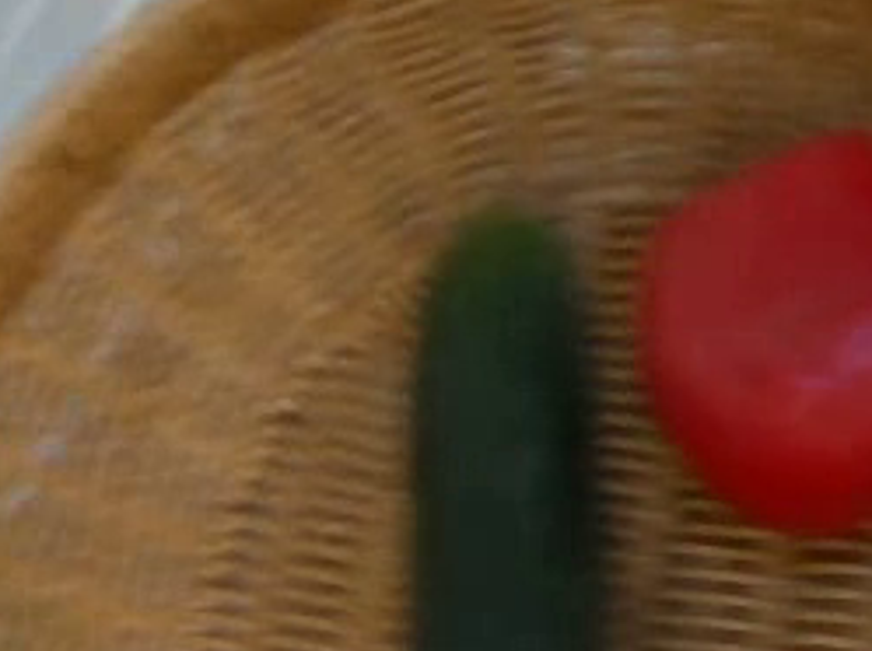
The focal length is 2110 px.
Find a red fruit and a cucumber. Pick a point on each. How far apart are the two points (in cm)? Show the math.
Red fruit: at (817, 330), depth ≈ 38.2 cm
Cucumber: at (502, 533), depth ≈ 40.9 cm
Gap in the image plane ≈ 7.1 cm
Depth gap = 40.9 − 38.2 = 2.7 cm
Straight-line distance = √(gap in the image plane² + depth gap²) = √(7.1² + 2.7²) = 7.6 cm
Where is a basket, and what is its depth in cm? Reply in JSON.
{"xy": [78, 250], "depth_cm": 45.7}
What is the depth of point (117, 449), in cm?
46.3
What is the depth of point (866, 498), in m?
0.389
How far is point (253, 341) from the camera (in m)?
0.477
